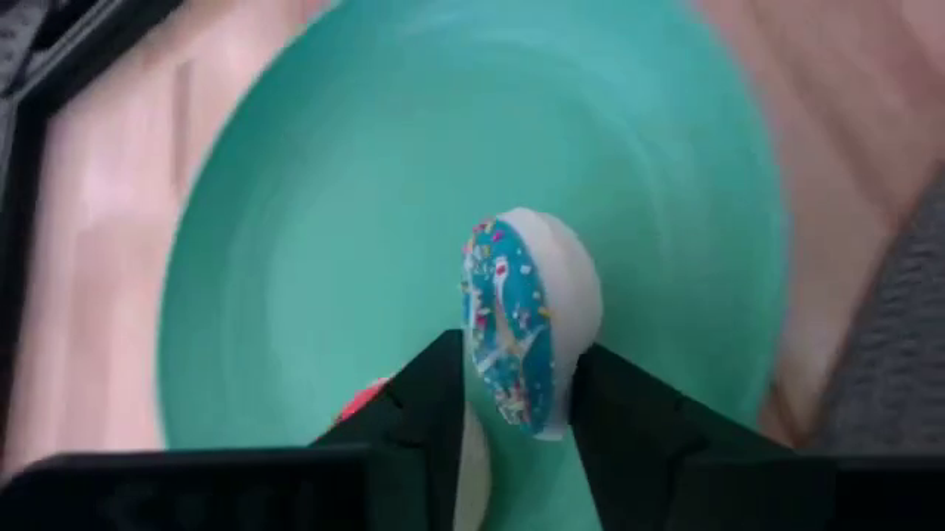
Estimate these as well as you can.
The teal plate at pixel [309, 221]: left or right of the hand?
From what I can see, left.

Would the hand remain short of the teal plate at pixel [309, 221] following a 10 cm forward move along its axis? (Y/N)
N

